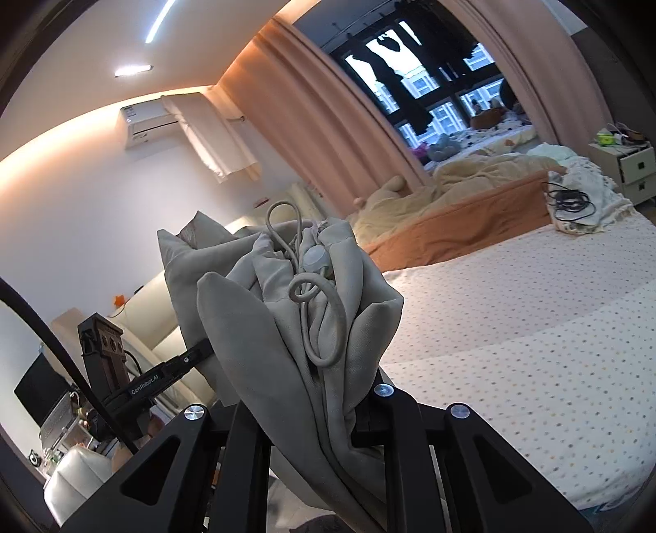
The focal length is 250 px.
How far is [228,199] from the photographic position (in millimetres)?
1764

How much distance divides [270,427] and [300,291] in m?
0.046

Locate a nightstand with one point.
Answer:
(627, 168)

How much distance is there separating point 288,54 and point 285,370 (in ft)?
7.059

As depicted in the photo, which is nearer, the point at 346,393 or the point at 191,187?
the point at 346,393

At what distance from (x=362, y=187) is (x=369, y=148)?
1.006 ft

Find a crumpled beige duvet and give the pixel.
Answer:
(472,176)

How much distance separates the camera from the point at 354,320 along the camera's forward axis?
0.277 ft

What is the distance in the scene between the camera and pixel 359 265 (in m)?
0.093

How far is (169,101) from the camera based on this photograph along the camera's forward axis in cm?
132.5

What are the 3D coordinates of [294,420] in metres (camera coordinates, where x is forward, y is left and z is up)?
(0.069, 0.009, -0.041)

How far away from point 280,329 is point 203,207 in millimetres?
1761

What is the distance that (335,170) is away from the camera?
185.9 cm

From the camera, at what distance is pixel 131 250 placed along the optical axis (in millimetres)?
1122

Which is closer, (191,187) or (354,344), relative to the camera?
(354,344)

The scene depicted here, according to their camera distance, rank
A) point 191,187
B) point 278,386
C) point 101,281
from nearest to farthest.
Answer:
point 278,386, point 101,281, point 191,187

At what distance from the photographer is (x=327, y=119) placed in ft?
5.426

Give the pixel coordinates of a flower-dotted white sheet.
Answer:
[533,312]

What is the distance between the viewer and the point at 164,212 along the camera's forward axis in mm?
1340

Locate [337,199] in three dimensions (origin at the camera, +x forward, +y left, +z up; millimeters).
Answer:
(1963, -98, 610)
